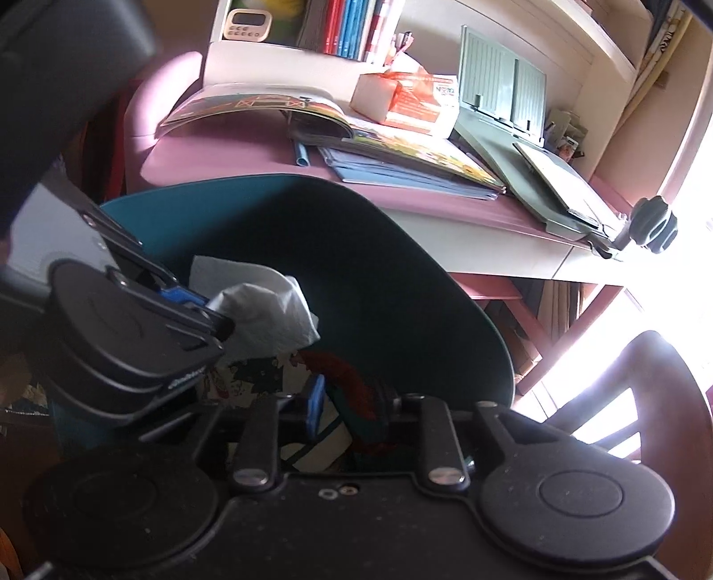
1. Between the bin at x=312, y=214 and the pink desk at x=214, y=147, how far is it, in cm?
11.2 cm
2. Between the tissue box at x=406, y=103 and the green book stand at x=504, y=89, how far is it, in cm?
45.4 cm
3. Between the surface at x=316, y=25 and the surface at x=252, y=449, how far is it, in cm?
60.2 cm
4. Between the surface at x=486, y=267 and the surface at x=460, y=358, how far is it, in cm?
23.5 cm
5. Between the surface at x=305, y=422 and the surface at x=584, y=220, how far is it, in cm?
51.0 cm
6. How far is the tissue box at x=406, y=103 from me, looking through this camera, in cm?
35.7 cm
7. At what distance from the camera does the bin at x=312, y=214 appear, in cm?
25.2 cm
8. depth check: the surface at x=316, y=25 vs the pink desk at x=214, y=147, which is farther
the surface at x=316, y=25
